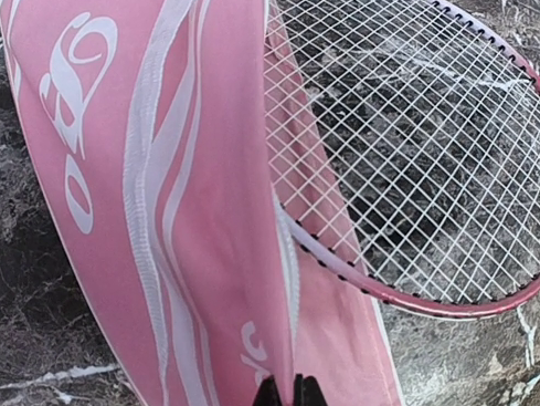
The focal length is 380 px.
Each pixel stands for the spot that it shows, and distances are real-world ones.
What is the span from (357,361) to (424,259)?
8.6cm

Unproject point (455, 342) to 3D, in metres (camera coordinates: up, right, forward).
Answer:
(-0.091, 0.119, 0.214)

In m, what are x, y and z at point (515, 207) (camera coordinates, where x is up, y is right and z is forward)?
(-0.005, 0.180, 0.239)

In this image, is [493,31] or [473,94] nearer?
[473,94]

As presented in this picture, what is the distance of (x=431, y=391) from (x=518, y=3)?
0.36m

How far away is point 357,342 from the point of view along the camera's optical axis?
17.1 cm

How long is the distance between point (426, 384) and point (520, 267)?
0.358ft

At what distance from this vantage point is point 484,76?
0.26m

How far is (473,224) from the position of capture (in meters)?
0.23

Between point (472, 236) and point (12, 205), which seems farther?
point (472, 236)

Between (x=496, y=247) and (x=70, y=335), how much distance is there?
278mm

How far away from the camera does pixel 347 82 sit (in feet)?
0.79

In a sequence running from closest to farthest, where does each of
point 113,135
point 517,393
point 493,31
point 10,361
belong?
point 113,135 < point 10,361 < point 517,393 < point 493,31

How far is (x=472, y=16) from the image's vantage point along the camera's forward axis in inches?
10.70

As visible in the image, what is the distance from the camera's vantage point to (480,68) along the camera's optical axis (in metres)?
0.26

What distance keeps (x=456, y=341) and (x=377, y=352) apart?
0.08m

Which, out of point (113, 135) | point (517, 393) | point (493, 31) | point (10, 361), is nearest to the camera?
point (113, 135)

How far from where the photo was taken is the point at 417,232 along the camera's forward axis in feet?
0.74

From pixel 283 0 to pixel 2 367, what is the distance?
12.13 inches

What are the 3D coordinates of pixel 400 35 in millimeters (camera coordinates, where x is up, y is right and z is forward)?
(124, 97, 254)

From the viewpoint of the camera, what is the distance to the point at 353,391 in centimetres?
16.6

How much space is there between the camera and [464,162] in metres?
0.24

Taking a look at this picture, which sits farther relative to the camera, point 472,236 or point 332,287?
point 472,236
